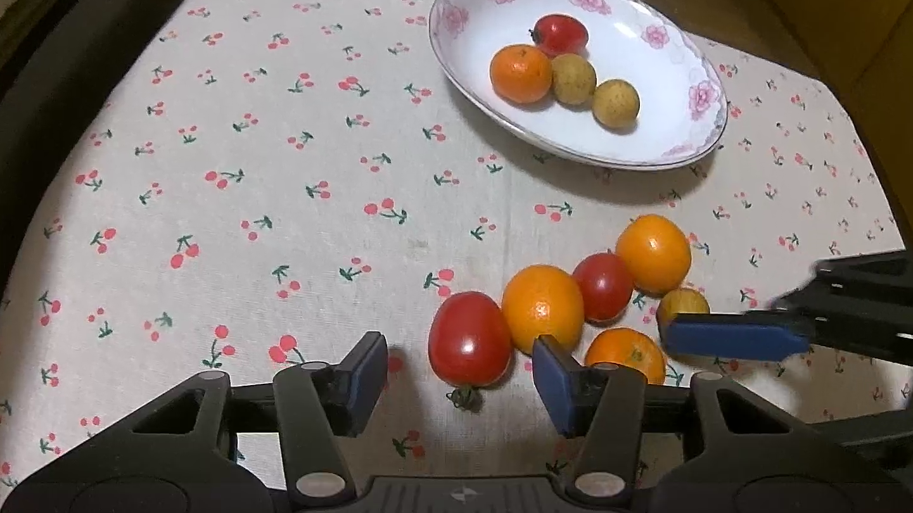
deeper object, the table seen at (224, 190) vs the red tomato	the table
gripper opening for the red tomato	3cm
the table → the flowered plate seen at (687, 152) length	23cm
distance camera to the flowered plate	23cm
